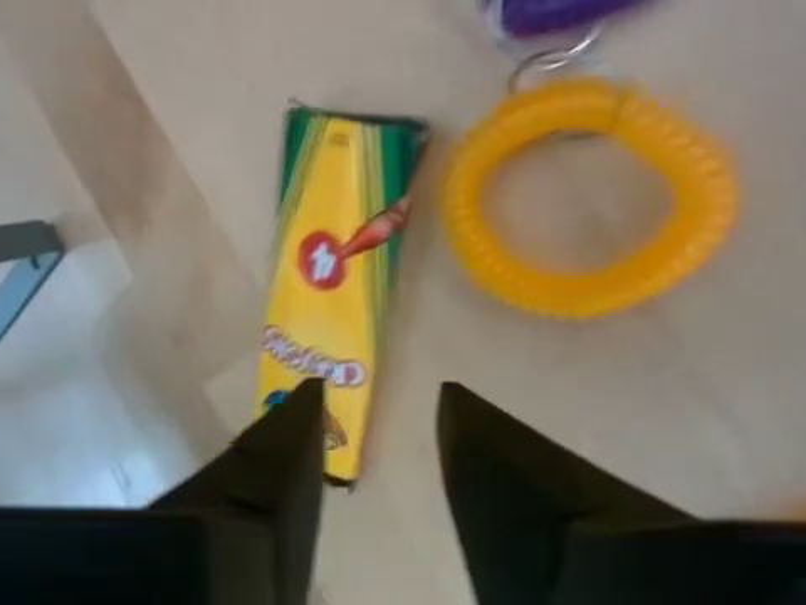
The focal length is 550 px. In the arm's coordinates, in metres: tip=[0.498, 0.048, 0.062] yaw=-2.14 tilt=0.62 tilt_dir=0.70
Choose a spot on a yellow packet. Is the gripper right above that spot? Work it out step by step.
Yellow packet: pixel (326, 328)
Where the gripper would land: (457, 356)
Gap right in the image ≈ -0.033 m
Gap up in the image ≈ 0.006 m
Image right, in the arm's axes = (cos(yaw), sin(yaw)) = (cos(-2.14), sin(-2.14)) = (-0.539, -0.842)
Image up, in the arm's axes = (-sin(yaw), cos(yaw)) = (0.842, -0.539)
Move = gap right × image right + gap up × image up = -0.033 × (-0.539, -0.842) + 0.006 × (0.842, -0.539) = (0.023, 0.025) m
Goal = tip + move = (0.498, 0.048) + (0.023, 0.025) = (0.521, 0.073) m
Length of the move = √(0.023² + 0.025²) = 0.034 m
Lined up (within 0.02 m)? 0.034 ≥ 0.02, so no
